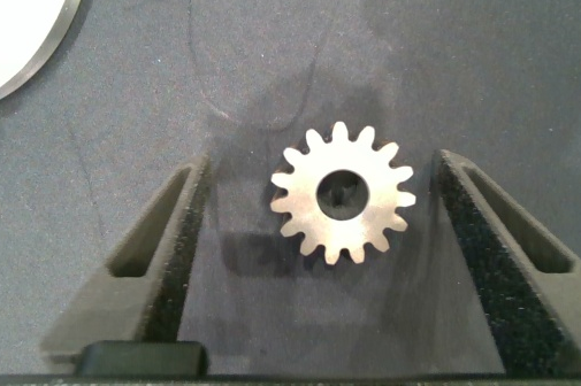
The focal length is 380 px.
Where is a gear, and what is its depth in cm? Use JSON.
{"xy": [342, 200], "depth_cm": 13.0}
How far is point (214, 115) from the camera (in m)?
0.13
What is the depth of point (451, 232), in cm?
13.2
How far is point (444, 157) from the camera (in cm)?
11.6
